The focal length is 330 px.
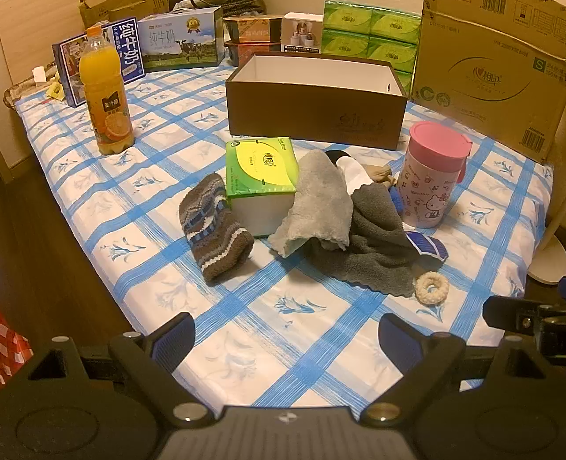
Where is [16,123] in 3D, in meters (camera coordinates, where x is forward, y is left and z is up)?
(1.284, 1.454, 0.591)

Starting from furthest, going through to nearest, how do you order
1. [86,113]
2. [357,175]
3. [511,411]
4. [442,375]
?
[86,113]
[357,175]
[442,375]
[511,411]

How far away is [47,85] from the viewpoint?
3.456 ft

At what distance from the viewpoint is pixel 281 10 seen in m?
1.509

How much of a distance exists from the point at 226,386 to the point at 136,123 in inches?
25.92

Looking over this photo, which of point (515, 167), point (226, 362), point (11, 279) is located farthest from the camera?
point (11, 279)

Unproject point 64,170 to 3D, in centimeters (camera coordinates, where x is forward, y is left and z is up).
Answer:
(58.5, 46.8, 13.1)

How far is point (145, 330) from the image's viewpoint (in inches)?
13.66

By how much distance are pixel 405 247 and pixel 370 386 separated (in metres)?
0.182

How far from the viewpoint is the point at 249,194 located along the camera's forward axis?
0.397m

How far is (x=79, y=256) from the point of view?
1105mm

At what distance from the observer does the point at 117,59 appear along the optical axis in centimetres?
53.0

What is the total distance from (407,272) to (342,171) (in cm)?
15.6

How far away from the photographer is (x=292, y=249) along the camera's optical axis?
14.92 inches

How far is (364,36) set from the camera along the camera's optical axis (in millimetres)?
758

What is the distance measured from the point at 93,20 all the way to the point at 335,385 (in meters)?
1.747

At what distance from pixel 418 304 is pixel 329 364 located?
138 mm

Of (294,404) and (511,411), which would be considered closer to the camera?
(511,411)

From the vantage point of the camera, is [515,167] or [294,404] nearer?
[294,404]

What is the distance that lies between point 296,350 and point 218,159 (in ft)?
1.261

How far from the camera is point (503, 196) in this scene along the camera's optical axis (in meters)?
0.524

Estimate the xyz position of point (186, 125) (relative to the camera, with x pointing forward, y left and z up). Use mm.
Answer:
(692, 215, 235)

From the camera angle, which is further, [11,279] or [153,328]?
[11,279]
